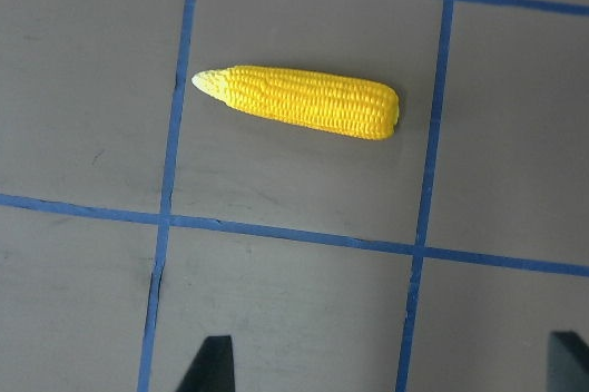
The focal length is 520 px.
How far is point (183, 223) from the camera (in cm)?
48.3
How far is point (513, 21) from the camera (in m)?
0.478
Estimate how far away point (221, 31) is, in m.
0.482
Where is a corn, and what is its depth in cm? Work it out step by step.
Location: (336, 104)
Edges: (195, 75), (397, 115)
Size in pixels = √((397 - 195)² + (115 - 75)²) = 206 px
True size ≈ 18.1 cm
Depth = focal length · true size / size in pixels = 520 · 18.1 / 206 = 45.7 cm
